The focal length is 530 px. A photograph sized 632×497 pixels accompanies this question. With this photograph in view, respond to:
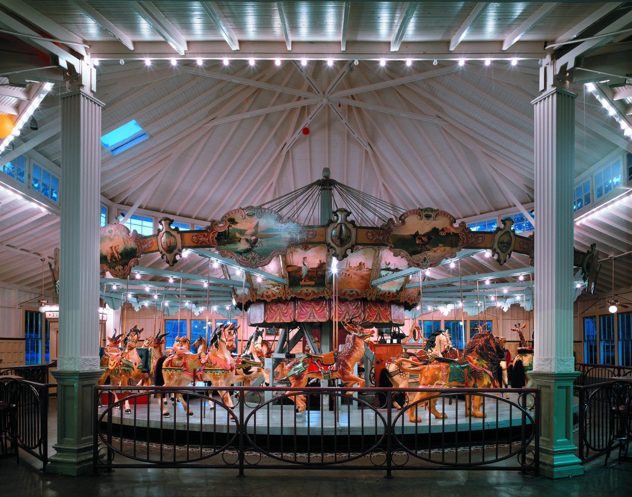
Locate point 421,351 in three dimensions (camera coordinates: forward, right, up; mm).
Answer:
(10891, 2161, -2118)

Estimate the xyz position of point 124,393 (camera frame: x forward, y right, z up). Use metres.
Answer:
(12.60, -4.55, -3.44)

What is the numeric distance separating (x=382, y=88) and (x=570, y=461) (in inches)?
500

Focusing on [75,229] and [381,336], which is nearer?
[75,229]

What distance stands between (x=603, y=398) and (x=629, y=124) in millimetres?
5090

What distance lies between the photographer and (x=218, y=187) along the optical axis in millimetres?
20016

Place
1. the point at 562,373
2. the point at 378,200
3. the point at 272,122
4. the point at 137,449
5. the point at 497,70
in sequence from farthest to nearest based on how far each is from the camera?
the point at 272,122 > the point at 378,200 > the point at 497,70 > the point at 137,449 > the point at 562,373

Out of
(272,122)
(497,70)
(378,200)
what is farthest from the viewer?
(272,122)

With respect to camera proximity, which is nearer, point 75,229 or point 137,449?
point 75,229

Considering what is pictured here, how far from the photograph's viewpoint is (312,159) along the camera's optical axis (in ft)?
64.7

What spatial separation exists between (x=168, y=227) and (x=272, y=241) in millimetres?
2082

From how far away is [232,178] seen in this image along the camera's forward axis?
19.7 m

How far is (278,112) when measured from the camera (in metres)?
18.0

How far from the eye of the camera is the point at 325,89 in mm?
16750

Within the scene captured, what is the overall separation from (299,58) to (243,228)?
3.61 m

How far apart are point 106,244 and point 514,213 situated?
45.9 feet

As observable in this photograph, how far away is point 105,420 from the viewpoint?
1063 centimetres

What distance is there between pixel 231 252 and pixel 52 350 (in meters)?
11.6

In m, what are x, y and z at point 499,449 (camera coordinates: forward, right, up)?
(9.08, 3.14, -3.44)

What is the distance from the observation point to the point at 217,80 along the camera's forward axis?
1598 centimetres

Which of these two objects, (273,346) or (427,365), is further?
(273,346)

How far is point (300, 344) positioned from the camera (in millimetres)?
27812

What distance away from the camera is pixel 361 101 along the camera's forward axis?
17422 millimetres
